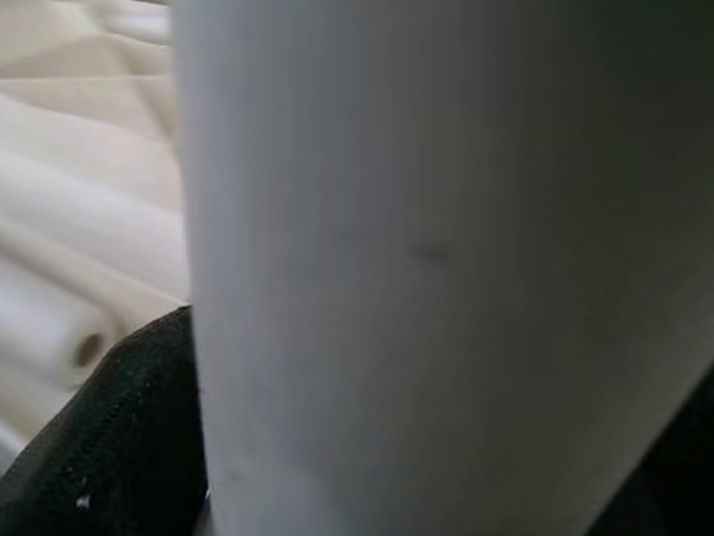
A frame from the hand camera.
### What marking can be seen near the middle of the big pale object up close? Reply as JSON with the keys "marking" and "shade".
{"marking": "small smudge", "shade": "dark"}

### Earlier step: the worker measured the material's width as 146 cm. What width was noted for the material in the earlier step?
146 cm

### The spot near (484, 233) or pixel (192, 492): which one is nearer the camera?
The spot near (484, 233).

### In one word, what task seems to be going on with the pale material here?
Handling

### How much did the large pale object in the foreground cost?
The photo doesn't show its price, so I can't tell.

